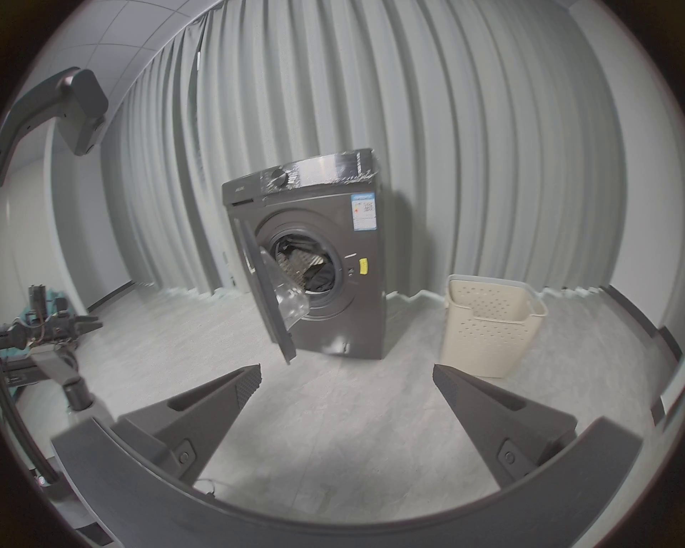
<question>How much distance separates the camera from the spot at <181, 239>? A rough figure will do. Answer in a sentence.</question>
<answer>Along the camera's viewing axis, the spot at <181, 239> is 128 centimetres out.</answer>
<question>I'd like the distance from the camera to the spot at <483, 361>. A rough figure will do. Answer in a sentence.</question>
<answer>The range from the camera to the spot at <483, 361> is 59 centimetres.</answer>
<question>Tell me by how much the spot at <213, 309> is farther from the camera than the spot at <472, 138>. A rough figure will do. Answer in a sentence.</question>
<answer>Subtracting the depth of the spot at <472, 138> from that of the spot at <213, 309> gives 66 centimetres.</answer>
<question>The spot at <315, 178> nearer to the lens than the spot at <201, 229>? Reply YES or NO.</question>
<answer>YES</answer>
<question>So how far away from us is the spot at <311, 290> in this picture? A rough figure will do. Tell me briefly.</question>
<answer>The camera depth at the spot at <311, 290> is 84 centimetres.</answer>
